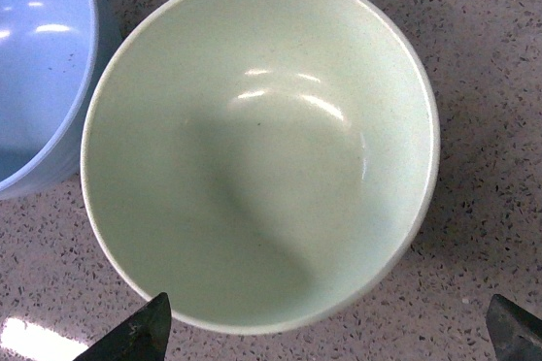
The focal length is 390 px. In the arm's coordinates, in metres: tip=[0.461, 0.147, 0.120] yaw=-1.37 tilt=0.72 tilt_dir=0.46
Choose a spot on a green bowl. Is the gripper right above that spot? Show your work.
Green bowl: pixel (261, 147)
Where the gripper would land: (330, 299)
Offset right in the picture ≈ -0.041 m
Offset up in the picture ≈ 0.073 m
Picture right, in the arm's axes = (cos(yaw), sin(yaw)) = (cos(-1.37), sin(-1.37)) = (0.199, -0.980)
Picture up, in the arm's axes = (-sin(yaw), cos(yaw)) = (0.980, 0.199)
Move = offset right × picture right + offset up × picture up = -0.041 × (0.199, -0.980) + 0.073 × (0.980, 0.199) = (0.063, 0.055) m
New position = tip + move = (0.461, 0.147) + (0.063, 0.055) = (0.524, 0.202) m
Distance to move = √(0.063² + 0.055²) = 0.084 m
Lined up (within 0.02 m)? 0.084 ≥ 0.02, so no
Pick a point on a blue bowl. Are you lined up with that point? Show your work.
Blue bowl: pixel (50, 37)
Where the gripper would land: (330, 299)
Offset right in the picture ≈ -0.171 m
Offset up in the picture ≈ 0.144 m
Picture right, in the arm's axes = (cos(yaw), sin(yaw)) = (cos(-1.37), sin(-1.37)) = (0.199, -0.980)
Picture up, in the arm's axes = (-sin(yaw), cos(yaw)) = (0.980, 0.199)
Move = offset right × picture right + offset up × picture up = -0.171 × (0.199, -0.980) + 0.144 × (0.980, 0.199) = (0.107, 0.196) m
New position = tip + move = (0.461, 0.147) + (0.107, 0.196) = (0.568, 0.343) m
Distance to move = √(0.107² + 0.196²) = 0.223 m
Lined up (within 0.02 m)? 0.223 ≥ 0.02, so no
